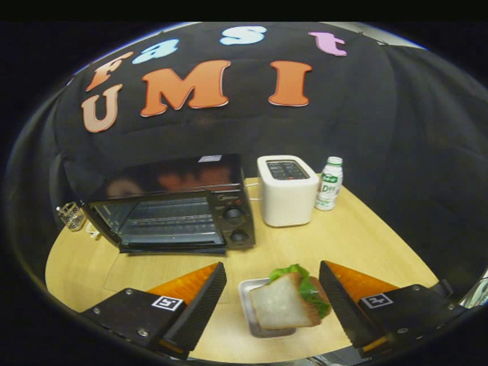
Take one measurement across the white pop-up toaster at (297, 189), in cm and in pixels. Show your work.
Actual span ≈ 12.7 cm
Edges: (261, 193), (319, 187)
Span in pixels = √((319 - 261)² + (193 - 187)²) = 58 px
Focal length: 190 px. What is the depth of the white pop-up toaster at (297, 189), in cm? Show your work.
Depth = focal length · actual span / span in pixels = 190 · 12.7 / 58 = 41.6 cm
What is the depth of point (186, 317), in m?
0.066
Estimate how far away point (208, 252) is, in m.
0.351
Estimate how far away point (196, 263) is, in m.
0.356
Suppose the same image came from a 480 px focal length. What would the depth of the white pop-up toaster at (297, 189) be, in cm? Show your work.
Depth = focal length · actual span / span in pixels = 480 · 12.7 / 58 = 105.1 cm
